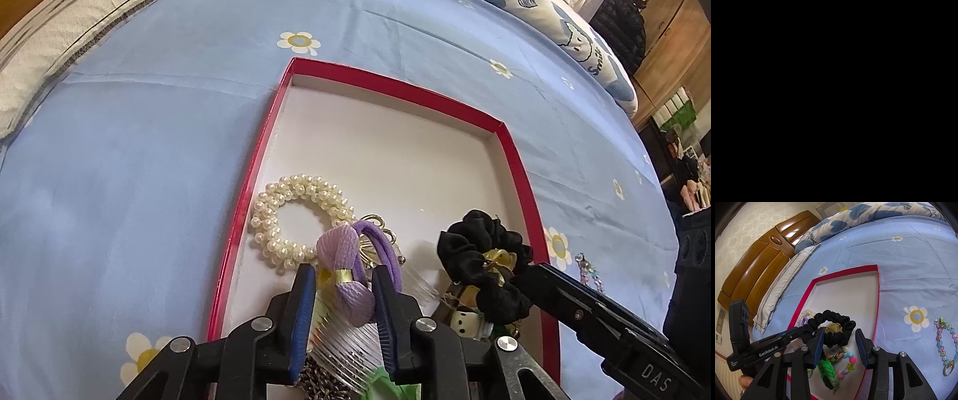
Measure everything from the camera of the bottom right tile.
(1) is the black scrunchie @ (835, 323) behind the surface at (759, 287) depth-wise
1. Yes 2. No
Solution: 2. No
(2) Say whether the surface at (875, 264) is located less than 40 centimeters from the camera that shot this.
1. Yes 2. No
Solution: 1. Yes
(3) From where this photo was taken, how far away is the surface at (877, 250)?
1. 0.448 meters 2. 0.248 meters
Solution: 2. 0.248 meters
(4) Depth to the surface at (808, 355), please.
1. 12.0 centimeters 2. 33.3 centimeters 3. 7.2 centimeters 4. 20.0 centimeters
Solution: 3. 7.2 centimeters
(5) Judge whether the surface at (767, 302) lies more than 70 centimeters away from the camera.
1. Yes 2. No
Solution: 2. No
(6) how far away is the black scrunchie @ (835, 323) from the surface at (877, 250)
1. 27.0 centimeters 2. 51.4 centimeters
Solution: 1. 27.0 centimeters
